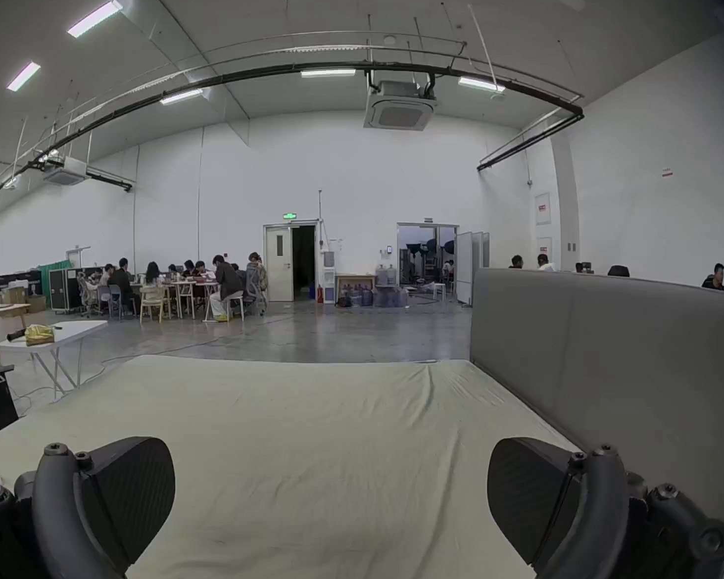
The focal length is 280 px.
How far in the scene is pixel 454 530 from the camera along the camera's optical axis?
1.361 feet

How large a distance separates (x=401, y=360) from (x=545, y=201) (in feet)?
21.951

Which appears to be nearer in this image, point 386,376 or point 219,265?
point 386,376

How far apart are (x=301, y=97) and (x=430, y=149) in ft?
12.072

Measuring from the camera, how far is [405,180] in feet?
23.234

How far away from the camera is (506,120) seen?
668.9cm

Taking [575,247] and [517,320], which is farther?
[575,247]

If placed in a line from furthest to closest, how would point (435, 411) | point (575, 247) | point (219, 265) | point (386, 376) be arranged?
point (575, 247), point (219, 265), point (386, 376), point (435, 411)

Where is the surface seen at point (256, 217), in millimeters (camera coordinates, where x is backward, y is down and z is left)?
(-6871, -1936, 2738)

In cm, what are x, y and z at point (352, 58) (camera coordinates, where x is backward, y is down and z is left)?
(-432.1, -453.5, 4.9)

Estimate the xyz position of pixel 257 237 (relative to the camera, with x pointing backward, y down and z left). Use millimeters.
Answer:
(-6921, -1392, 2700)

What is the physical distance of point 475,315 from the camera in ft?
4.604

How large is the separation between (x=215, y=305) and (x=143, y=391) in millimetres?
4004

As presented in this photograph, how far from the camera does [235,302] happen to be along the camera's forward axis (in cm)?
498.3

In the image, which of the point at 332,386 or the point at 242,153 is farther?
the point at 242,153

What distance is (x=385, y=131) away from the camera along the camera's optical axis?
693.0 cm

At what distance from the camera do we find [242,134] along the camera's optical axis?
6.275m

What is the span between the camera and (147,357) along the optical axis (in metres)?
1.319

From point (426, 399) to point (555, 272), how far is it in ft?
2.195

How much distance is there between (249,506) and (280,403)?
52.1cm

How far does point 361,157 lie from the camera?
6954 millimetres

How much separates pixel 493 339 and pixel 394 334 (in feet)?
9.786

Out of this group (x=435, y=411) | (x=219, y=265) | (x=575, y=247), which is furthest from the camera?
(x=575, y=247)
